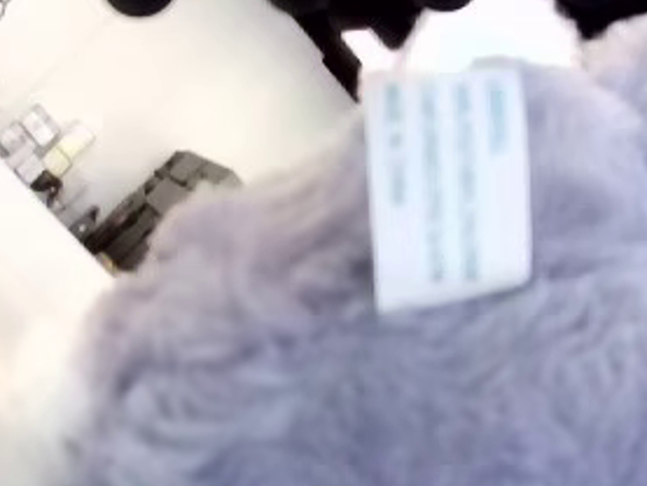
How far away from the viewer does point (363, 433) sit?
about 10.9 cm
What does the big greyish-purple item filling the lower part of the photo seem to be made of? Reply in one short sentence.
It seems to be made of soft, fluffy plush fabric.
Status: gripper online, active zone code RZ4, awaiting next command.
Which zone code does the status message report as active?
Zone code RZ4
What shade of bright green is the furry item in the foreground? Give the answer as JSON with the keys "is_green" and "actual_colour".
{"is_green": false, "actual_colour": "greyish purple"}
In the actual world, point (620, 403) is how far from point (349, 459)?
about 3.1 cm
Depth of the white sewn tag at (444, 185) from the viewer?
about 10.7 cm
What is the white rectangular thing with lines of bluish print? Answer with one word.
Tag
